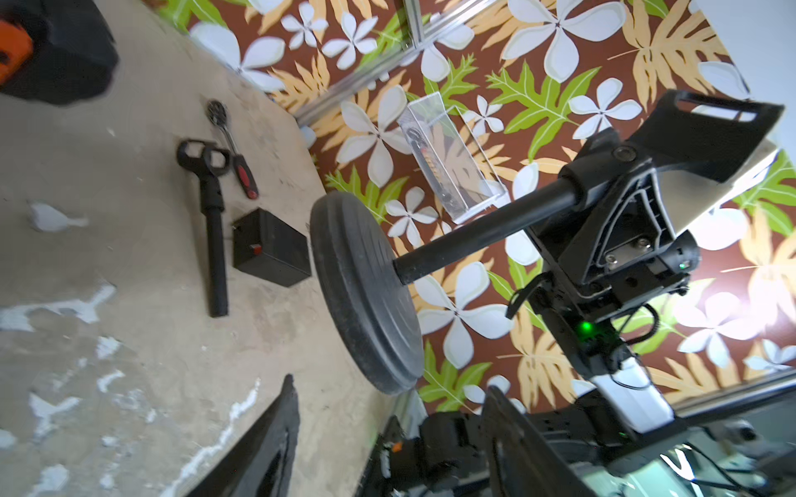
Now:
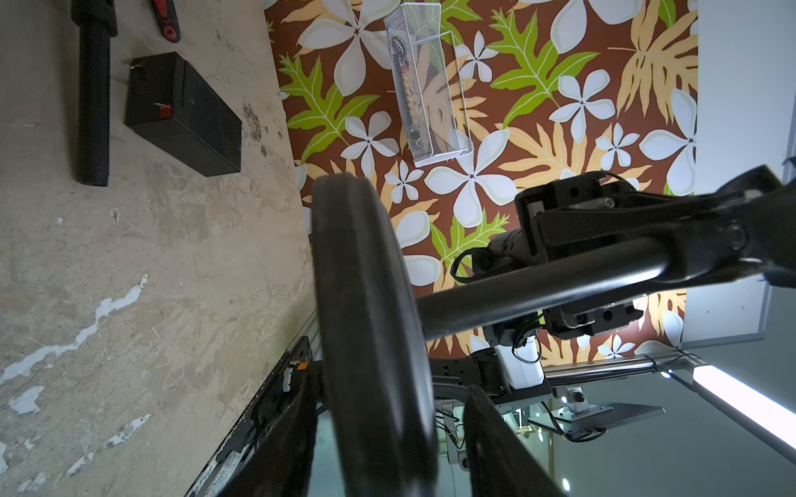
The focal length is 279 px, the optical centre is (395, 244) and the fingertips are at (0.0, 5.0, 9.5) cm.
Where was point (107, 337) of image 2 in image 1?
[239, 436]
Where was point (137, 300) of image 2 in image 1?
[255, 400]
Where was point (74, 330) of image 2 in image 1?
[218, 432]
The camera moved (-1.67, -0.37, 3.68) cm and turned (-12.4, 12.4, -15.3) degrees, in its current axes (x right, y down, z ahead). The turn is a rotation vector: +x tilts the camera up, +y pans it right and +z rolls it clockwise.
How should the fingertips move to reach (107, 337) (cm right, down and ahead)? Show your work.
Match in image 1: (239, 436)
Lens distortion: small, but non-square pixels can throw off triangulation
Estimated depth ≈ 21.7 cm
Right of the camera ≈ -22.4 cm
Down from the camera ≈ 6.8 cm
Offset = (right, down, depth) - fingertips = (-22.4, 6.8, 21.7) - (0.0, 5.0, 9.5) = (-22.4, 1.8, 12.2) cm
Would the fingertips close on that exact spot? no
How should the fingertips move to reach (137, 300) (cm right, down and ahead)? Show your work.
Match in image 1: (255, 400)
Lens distortion: small, but non-square pixels can throw off triangulation
Estimated depth ≈ 24.3 cm
Right of the camera ≈ -22.5 cm
Down from the camera ≈ 4.6 cm
Offset = (right, down, depth) - fingertips = (-22.5, 4.6, 24.3) - (0.0, 5.0, 9.5) = (-22.5, -0.4, 14.8) cm
Would the fingertips close on that exact spot? no
